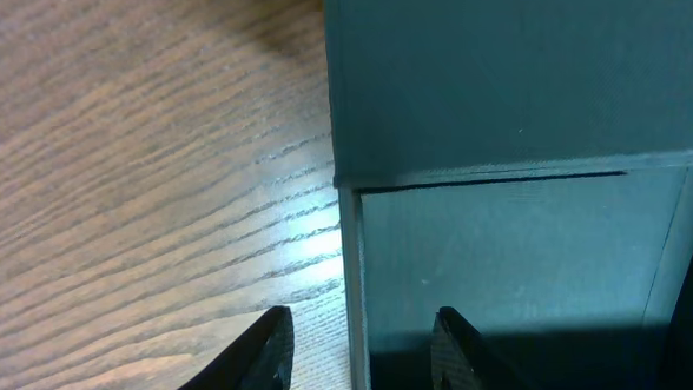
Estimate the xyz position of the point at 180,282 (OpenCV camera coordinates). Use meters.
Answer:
(-0.087, 0.046, 0.204)

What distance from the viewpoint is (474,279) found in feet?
0.69

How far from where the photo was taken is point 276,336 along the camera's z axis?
8.0cm

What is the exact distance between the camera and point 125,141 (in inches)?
6.87

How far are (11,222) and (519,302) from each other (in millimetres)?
267

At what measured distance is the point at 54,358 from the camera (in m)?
0.22

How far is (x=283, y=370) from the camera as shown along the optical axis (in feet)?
0.29

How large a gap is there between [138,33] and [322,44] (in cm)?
7.5

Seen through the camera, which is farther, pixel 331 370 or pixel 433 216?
pixel 331 370

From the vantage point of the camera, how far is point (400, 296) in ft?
0.69

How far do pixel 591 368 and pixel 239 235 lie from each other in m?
0.23

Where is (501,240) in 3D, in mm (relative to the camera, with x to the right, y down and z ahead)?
(83, 24, 201)

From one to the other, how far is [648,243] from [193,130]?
246 millimetres

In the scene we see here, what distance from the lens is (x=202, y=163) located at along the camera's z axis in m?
0.18

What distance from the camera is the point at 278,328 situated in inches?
3.24

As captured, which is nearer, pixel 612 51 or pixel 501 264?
pixel 612 51

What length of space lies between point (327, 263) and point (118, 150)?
112 millimetres

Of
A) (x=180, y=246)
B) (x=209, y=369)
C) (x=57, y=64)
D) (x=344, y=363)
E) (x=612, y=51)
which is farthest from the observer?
(x=344, y=363)

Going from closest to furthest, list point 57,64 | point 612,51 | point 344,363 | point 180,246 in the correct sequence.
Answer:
point 612,51 < point 57,64 < point 180,246 < point 344,363

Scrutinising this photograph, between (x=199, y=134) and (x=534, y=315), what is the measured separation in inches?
8.18

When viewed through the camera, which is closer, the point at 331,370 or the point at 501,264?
the point at 501,264

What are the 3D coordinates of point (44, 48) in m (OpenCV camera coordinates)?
(-0.123, -0.060, 0.158)

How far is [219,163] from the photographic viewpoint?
0.591 feet
